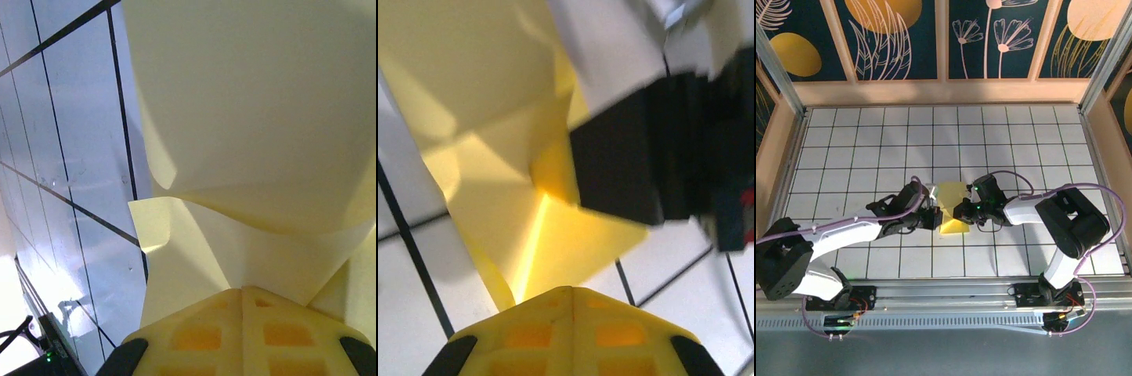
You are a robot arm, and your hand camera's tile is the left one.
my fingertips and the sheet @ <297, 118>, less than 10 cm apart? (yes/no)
Yes
